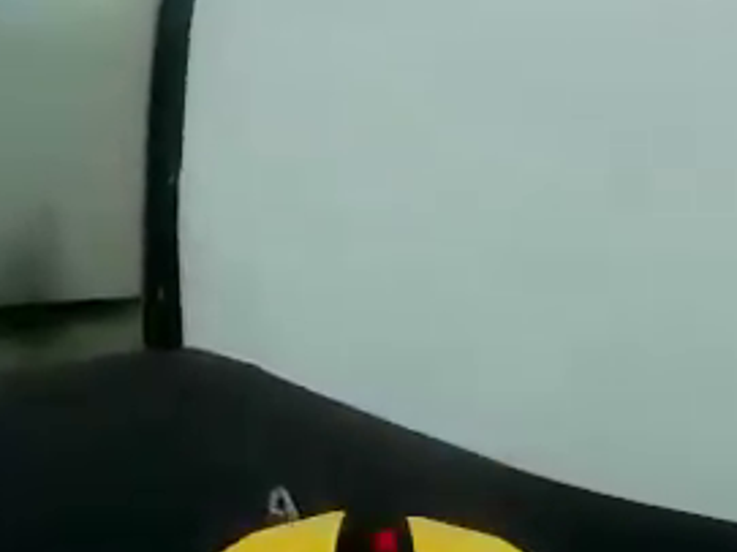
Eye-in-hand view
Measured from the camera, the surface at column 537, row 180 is 44.2 cm away.
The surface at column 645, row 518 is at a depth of 35.8 cm.
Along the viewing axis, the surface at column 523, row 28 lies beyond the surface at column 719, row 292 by 8.9 cm.
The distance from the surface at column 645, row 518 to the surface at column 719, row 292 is 17.1 cm.
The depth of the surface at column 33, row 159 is 71.6 cm.
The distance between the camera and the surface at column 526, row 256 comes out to 45.5 cm.
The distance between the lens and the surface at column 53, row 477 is 38.9 cm.
